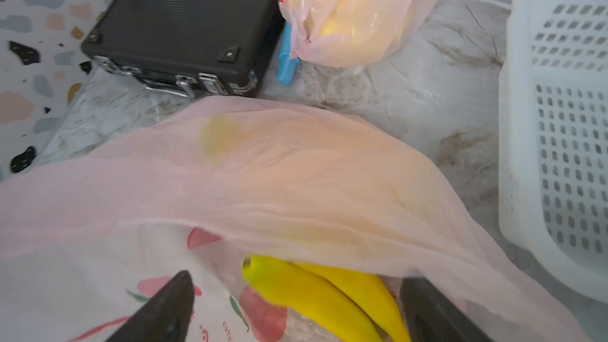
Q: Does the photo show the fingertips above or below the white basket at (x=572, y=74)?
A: below
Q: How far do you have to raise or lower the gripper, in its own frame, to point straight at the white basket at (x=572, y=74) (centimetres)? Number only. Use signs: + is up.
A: 4
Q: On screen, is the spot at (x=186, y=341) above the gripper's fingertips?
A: no
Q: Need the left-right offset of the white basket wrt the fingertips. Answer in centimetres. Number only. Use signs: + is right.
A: 30
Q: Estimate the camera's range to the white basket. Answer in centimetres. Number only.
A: 26
